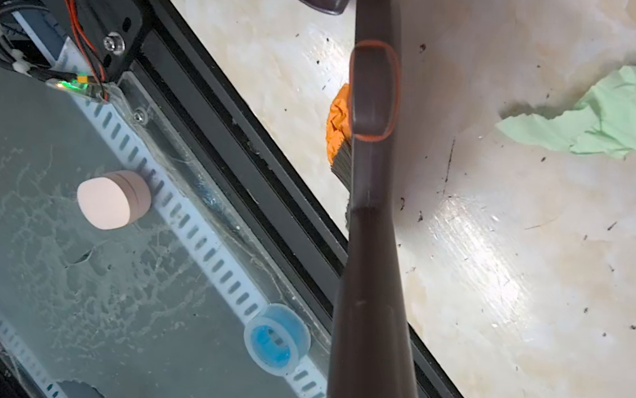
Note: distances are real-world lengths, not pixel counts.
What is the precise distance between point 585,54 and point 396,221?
14.0cm

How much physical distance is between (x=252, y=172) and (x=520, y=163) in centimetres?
18.5

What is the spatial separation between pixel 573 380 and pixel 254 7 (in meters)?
0.300

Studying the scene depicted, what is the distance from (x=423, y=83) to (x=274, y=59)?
102mm

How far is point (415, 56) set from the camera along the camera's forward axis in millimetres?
236

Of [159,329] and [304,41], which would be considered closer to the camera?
[304,41]

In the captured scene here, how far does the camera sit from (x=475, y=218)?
0.807 ft

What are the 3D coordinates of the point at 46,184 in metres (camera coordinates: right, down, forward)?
(-0.252, -0.013, 0.442)

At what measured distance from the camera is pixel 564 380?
24.8 centimetres

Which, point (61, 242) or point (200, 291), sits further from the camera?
point (61, 242)

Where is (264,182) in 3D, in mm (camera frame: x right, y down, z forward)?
(-36, -11, 315)

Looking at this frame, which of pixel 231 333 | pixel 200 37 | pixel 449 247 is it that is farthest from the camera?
pixel 231 333

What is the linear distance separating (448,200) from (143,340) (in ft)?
1.121

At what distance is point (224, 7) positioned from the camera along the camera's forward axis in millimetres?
290

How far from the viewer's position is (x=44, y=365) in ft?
1.843

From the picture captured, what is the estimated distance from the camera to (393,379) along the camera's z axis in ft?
0.304

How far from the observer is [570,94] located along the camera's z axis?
0.201 meters

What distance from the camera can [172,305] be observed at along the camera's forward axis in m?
0.405

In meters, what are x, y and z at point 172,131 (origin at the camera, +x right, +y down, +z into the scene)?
(-0.107, -0.048, 0.340)

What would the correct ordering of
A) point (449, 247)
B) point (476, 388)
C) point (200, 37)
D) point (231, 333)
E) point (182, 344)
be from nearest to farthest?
1. point (449, 247)
2. point (476, 388)
3. point (200, 37)
4. point (231, 333)
5. point (182, 344)

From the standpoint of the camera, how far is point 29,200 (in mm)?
463

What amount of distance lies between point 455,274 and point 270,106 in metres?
0.163
